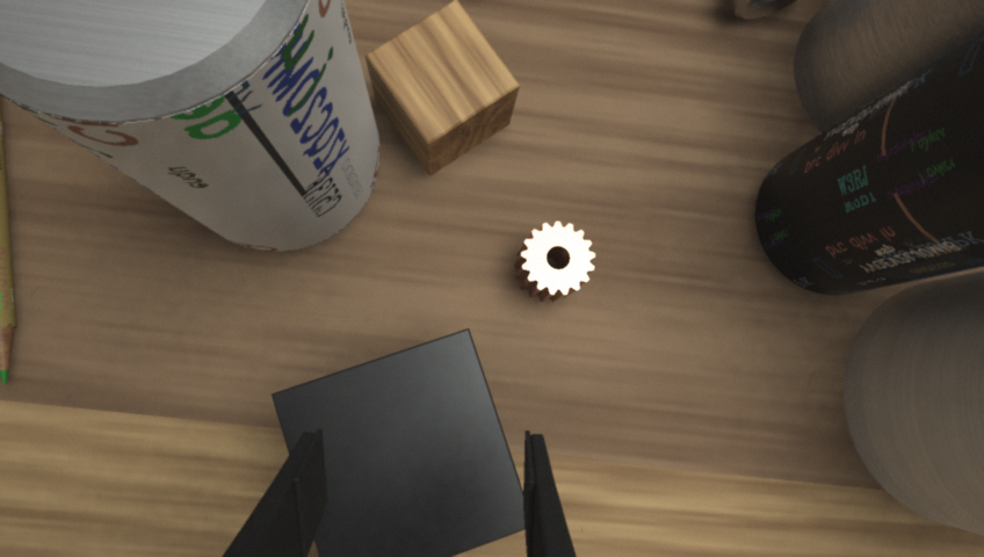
Query: State the distance between the gripper fingertips and the can at pixel (885, 186). No need to be exact. Spell it out.
Result: Thirteen centimetres.
Query: Am I to the right of the can at pixel (208, 105), meaning I should slide left? Return a boolean.
Result: True
Query: sideways and vertical correction to aim the gripper at the gear at pixel (562, 253)? No need to be exact. Spell it out.
Result: Right four centimetres, up two centimetres.
Query: Distance between end-effector fingertips and the cube at pixel (409, 454)? No need to be exact. Spell it out.
Result: Four centimetres.
Query: Is my end effector aligned on the surface at (520, 367) inside 5 centimetres? Return a boolean.
Result: True
